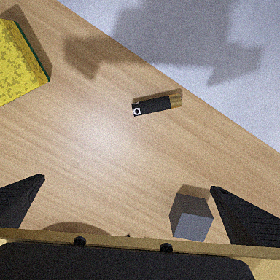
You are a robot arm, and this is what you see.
Q: The spot at pixel (126, 133) closer than 12 centimeters to the lens?
A: No
Q: For this image, determine the depth of the spot at pixel (17, 79). Answer in centimetres.
A: Approximately 20.0 centimeters
Q: How far is the battery at (157, 104) from me, looking through this camera? Answer in centimetres.
A: Approximately 23.2 centimeters
Q: Calculate the distance from the battery at (157, 104) to the block at (190, 217). Answer in centimetres.
A: Approximately 13.1 centimeters
Q: How far from the spot at pixel (15, 165) is the spot at pixel (270, 159)? Answer in centimetres.
A: Approximately 30.3 centimeters
Q: What is the distance between the camera and the block at (190, 217)? Answer in centimetres.
A: Approximately 25.9 centimeters
